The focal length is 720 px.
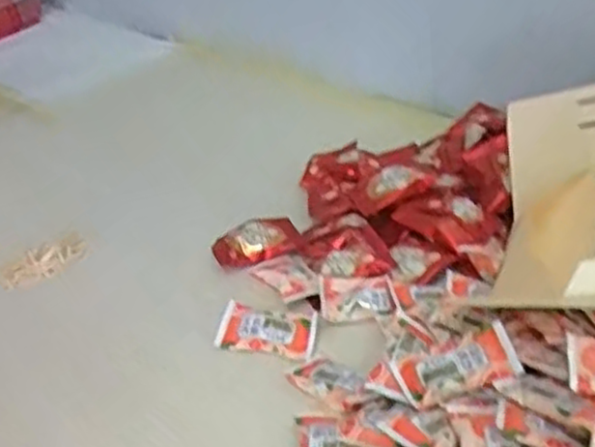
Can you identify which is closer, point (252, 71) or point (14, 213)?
point (14, 213)

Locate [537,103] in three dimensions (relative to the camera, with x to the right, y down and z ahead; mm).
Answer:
(182, -91, 578)

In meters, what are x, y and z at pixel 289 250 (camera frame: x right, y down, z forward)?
(-0.008, 0.024, 0.633)

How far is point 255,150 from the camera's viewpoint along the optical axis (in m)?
1.27

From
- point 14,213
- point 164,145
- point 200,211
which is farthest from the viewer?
point 200,211

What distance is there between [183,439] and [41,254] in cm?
25.6

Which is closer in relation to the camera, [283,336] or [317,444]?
[317,444]

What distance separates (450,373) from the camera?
45.8 cm

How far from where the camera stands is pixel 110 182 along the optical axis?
3.831 feet

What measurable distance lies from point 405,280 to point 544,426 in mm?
177

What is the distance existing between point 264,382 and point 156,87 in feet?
2.22

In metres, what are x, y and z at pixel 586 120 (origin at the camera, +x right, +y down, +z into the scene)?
(0.209, -0.074, 0.552)

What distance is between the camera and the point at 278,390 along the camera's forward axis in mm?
495

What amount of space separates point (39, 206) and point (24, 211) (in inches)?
0.95

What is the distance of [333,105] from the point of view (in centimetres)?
134.9

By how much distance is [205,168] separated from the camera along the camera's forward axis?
1216 millimetres

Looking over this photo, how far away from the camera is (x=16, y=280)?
2.051 ft

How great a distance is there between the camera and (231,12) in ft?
4.47

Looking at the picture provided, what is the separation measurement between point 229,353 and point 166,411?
6.9cm

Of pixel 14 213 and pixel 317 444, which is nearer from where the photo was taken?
pixel 317 444

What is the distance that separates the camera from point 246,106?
124.2cm

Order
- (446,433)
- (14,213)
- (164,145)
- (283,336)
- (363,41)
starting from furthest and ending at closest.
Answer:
(363,41) → (164,145) → (14,213) → (283,336) → (446,433)

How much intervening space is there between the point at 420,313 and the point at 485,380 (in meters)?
0.09
